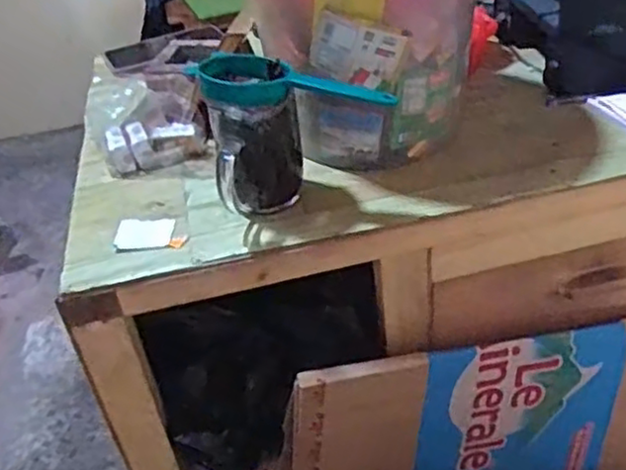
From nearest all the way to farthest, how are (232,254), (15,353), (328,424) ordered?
(232,254) < (328,424) < (15,353)

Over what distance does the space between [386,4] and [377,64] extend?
5.9 cm

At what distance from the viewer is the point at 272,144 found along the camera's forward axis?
0.654 metres

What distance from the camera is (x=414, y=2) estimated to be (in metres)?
0.620

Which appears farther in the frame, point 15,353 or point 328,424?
point 15,353

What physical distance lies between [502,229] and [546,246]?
2.82 inches

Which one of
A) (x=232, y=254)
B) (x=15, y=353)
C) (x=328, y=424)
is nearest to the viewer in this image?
(x=232, y=254)

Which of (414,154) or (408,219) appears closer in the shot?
(408,219)

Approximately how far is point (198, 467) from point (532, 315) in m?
0.422

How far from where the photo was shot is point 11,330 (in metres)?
2.157

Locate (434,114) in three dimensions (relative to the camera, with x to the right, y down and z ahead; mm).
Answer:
(128, -127, 707)

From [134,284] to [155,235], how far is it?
0.054m

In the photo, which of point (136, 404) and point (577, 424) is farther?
point (577, 424)

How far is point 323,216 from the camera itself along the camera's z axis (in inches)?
26.79

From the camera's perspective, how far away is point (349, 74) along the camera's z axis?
0.650 m

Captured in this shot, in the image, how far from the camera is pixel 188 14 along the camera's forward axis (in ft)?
8.911

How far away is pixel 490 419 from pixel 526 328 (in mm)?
115

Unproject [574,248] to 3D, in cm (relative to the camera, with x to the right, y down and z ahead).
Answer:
(29.1, 1.6, 73.5)

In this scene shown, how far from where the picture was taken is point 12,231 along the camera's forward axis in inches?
94.32

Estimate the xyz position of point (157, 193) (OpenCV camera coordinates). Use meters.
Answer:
(-0.158, -0.045, 0.751)

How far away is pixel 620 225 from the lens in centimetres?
71.9

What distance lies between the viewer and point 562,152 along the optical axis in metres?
0.735

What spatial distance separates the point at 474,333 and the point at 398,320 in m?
0.111
